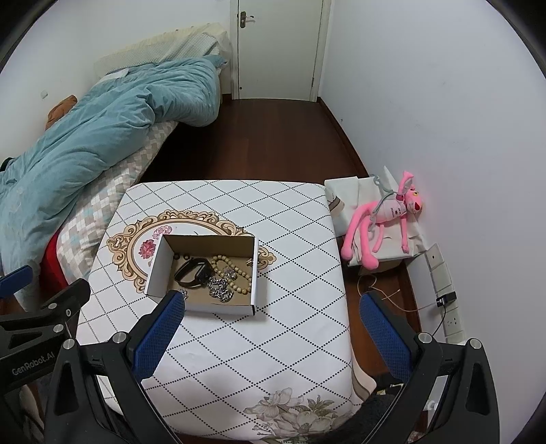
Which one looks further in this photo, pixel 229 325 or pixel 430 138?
pixel 430 138

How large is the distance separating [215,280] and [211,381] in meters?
0.187

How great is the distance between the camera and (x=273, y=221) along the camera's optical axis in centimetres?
46.9

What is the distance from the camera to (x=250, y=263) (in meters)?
0.400

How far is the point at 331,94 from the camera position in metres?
1.632

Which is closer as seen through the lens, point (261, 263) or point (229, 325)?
point (229, 325)

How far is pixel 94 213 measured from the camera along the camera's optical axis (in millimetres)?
432

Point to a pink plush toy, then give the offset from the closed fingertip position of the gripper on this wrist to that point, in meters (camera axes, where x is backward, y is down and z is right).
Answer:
(386, 219), offset (-0.641, -0.090, 0.468)

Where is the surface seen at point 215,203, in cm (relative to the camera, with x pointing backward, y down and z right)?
(-49.2, -6.8, -13.4)

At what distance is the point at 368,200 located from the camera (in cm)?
86.8

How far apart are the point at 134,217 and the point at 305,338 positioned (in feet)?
1.584

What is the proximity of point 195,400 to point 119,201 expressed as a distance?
561mm

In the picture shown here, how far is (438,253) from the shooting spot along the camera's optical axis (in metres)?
0.599

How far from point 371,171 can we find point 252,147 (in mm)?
824

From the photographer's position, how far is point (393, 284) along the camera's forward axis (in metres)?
0.840

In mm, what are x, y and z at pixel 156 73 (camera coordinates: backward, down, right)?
(-1071, -1203, -869)

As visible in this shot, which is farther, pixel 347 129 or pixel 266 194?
pixel 347 129

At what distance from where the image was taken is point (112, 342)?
0.186 feet
